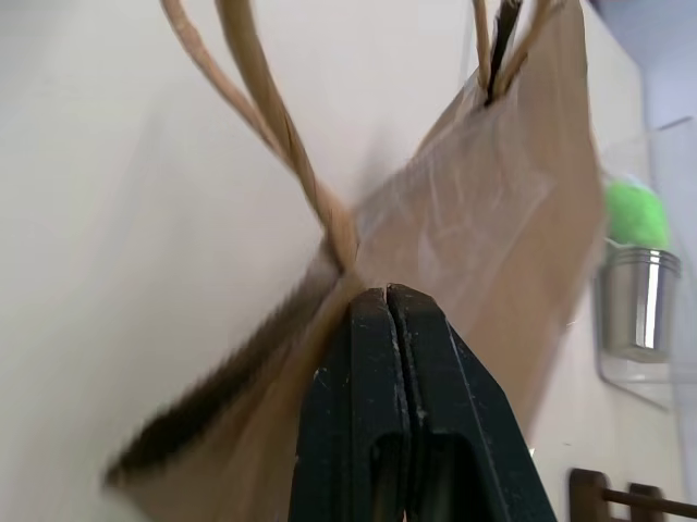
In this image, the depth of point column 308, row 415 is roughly 6.0 cm.
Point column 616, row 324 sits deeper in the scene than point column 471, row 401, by 30.5 cm.
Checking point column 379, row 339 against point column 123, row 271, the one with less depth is point column 379, row 339.
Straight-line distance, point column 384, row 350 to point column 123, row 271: 12.4 cm.
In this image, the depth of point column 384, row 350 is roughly 6.9 cm.
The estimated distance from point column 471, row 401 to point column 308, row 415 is 2.3 cm.
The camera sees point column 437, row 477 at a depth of 6.0 cm.
